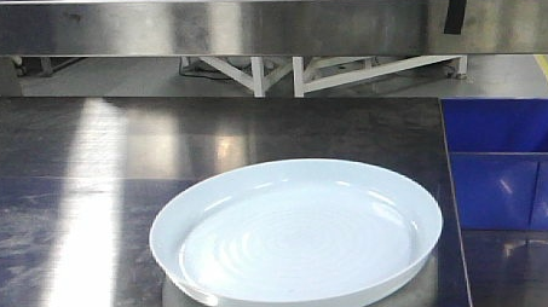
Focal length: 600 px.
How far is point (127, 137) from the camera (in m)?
0.588
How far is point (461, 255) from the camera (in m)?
0.376
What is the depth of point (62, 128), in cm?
61.3
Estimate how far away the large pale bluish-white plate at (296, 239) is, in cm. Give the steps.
Actual size ≈ 17.7 cm
Edge pixels: (150, 239), (437, 239)
Size in pixels = 437 − 150 = 287 px
Depth = focal length × actual size / size in pixels = 600 × 17.7 / 287 = 37.0 cm
